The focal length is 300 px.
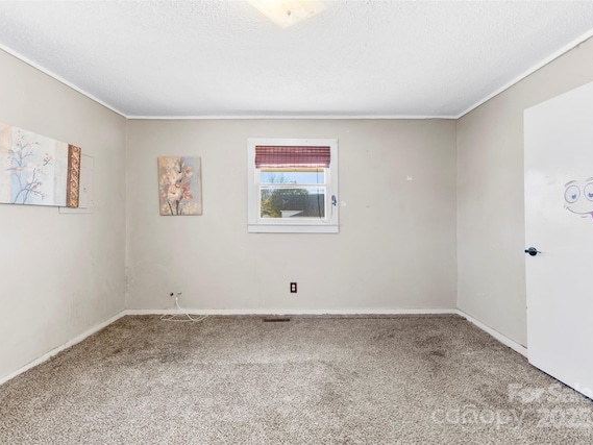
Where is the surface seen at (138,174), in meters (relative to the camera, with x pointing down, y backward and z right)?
(-0.58, -3.61, -1.93)

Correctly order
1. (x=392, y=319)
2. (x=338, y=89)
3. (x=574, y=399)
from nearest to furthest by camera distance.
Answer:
(x=574, y=399)
(x=338, y=89)
(x=392, y=319)

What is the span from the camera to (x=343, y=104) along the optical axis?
3297 millimetres

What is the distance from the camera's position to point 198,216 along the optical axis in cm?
365

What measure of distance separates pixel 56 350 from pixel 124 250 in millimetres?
1302

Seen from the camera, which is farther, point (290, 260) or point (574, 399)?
point (290, 260)

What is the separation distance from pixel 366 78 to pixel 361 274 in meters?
2.17

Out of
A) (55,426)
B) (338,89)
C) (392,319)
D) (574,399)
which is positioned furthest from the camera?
(392,319)

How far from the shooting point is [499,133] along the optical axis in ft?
9.81

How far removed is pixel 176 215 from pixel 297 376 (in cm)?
235

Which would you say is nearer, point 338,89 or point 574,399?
point 574,399

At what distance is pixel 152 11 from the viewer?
5.75 feet

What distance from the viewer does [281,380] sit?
7.26ft

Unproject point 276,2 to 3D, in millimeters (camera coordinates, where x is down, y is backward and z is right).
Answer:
(-1212, -1672, -112)

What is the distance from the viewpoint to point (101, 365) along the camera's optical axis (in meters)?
2.38

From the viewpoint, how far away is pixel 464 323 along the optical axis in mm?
3412

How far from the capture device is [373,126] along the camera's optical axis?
3.73 m

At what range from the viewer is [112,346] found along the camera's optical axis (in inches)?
107

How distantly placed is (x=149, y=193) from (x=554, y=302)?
13.1ft

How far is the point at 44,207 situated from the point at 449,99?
3.92m

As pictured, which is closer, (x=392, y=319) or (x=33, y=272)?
(x=33, y=272)

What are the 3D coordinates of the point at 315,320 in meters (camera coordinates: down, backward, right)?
(1.12, -3.50, 0.21)

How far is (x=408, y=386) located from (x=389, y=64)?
7.92 ft
